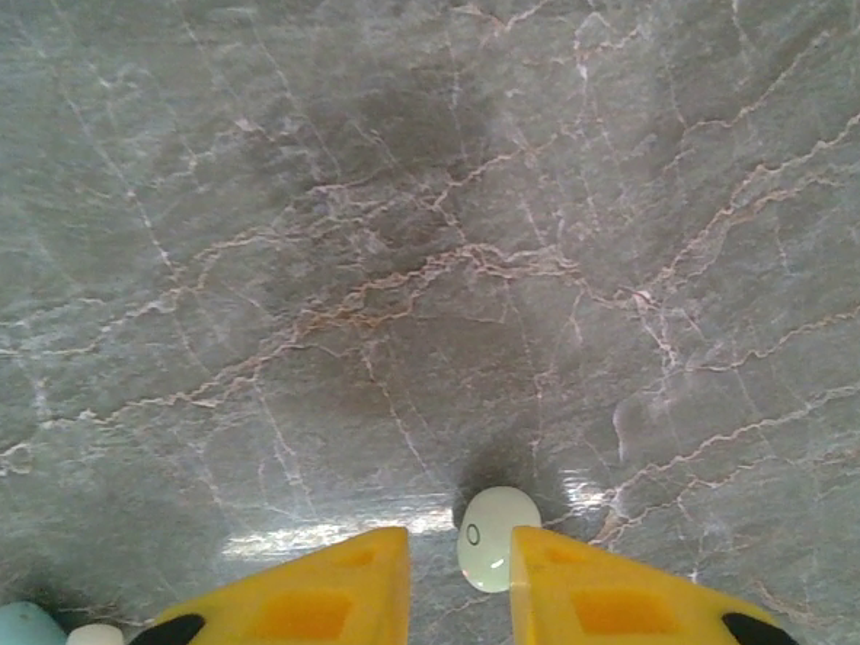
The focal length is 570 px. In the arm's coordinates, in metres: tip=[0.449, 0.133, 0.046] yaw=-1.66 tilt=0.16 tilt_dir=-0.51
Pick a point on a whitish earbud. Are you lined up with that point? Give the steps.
Whitish earbud: at (495, 536)
Where the gripper would land: (453, 471)
Error right in the picture ≈ 0.007 m
Error up in the picture ≈ -0.007 m
Picture right, in the arm's axes = (cos(yaw), sin(yaw)) = (cos(-1.66), sin(-1.66)) = (-0.089, -0.996)
Picture up, in the arm's axes = (-sin(yaw), cos(yaw)) = (0.996, -0.089)
Move = error right * picture right + error up * picture up = 0.007 * (-0.089, -0.996) + (-0.007) * (0.996, -0.089) = (-0.008, -0.006) m
New position = tip + move = (0.449, 0.133) + (-0.008, -0.006) = (0.441, 0.127) m
Length of the move = sqrt((-0.008)^2 + (-0.006)^2) = 0.010 m
Lined up (within 0.02 m)? 0.010 < 0.02, so yes
